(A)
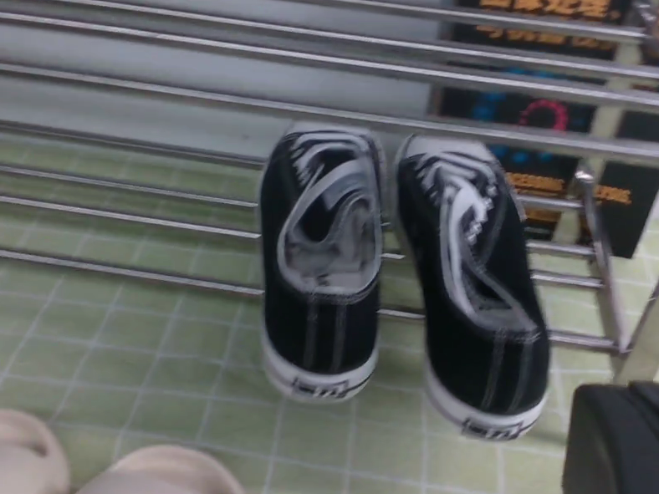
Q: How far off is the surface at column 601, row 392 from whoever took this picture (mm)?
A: approximately 114 millimeters
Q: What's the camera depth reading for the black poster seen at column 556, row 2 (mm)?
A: approximately 581 millimeters
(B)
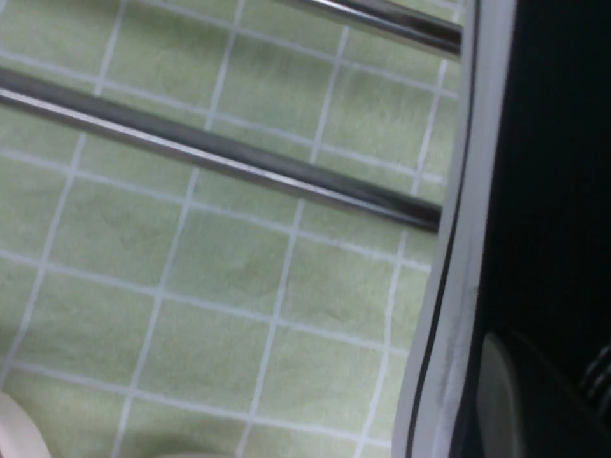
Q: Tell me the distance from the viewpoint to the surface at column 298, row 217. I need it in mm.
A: approximately 260 millimeters
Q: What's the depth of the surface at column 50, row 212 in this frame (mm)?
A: approximately 247 millimeters
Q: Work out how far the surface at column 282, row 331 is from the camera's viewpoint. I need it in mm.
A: approximately 253 millimeters
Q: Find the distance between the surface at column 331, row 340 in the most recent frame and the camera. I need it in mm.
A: approximately 255 millimeters
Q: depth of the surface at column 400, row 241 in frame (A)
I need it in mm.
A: approximately 545 millimeters
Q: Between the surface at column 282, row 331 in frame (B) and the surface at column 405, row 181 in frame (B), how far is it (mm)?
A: approximately 89 millimeters
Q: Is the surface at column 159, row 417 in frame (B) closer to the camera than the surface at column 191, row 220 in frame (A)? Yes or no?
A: yes
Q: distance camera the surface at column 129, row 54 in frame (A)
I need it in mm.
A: approximately 700 millimeters
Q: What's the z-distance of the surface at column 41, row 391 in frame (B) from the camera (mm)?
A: approximately 237 millimeters
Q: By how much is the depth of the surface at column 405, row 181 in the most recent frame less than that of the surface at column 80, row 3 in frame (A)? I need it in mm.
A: 276 millimeters
